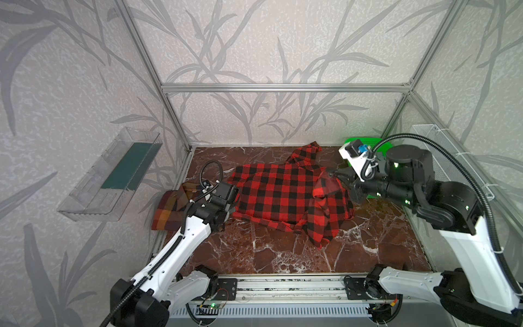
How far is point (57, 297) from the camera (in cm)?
53.2
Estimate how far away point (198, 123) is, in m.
1.16
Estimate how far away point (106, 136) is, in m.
0.69
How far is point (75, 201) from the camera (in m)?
0.58
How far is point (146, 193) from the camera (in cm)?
90.0
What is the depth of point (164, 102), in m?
1.01
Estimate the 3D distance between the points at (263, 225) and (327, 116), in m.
0.70
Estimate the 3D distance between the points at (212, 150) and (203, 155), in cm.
6.1
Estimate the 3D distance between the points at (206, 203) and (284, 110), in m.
0.72
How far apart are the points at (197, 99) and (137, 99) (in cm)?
27.2
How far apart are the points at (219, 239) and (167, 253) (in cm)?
46.0
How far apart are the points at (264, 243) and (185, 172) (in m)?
0.62
